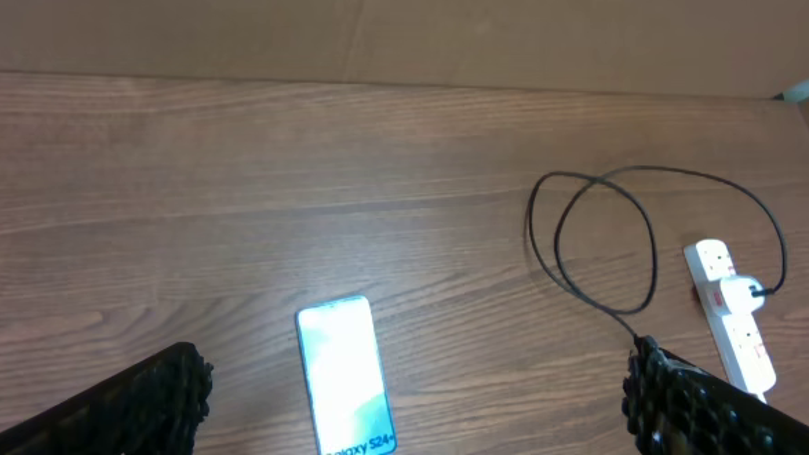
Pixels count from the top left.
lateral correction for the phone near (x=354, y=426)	left
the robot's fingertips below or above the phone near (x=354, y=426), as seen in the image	above
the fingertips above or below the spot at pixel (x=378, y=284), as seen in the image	below
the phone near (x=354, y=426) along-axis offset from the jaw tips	229 millimetres
